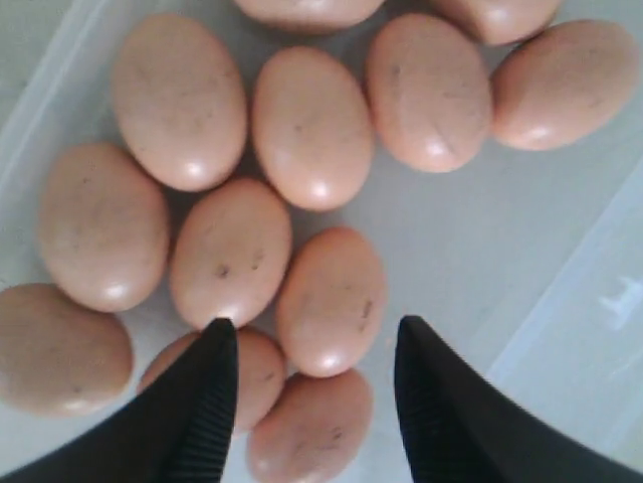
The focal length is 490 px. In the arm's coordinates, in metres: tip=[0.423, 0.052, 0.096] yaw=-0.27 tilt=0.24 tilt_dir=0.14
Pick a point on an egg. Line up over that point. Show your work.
Egg: at (103, 223)
Going straight down, the gripper lands at: (280, 270)
Error right in the picture ≈ -0.055 m
Error up in the picture ≈ 0.019 m
Picture right, in the arm's axes = (cos(yaw), sin(yaw)) = (cos(-0.27), sin(-0.27)) = (0.964, -0.267)
Picture up, in the arm's axes = (-sin(yaw), cos(yaw)) = (0.267, 0.964)
Move = error right × picture right + error up × picture up = -0.055 × (0.964, -0.267) + 0.019 × (0.267, 0.964) = (-0.048, 0.033) m
Target = tip + move = (0.423, 0.052) + (-0.048, 0.033) = (0.375, 0.085) m
Length of the move = √((-0.048)² + 0.033²) = 0.058 m
Lined up before the move (within 0.02 m)? 0.058 ≥ 0.02, so no
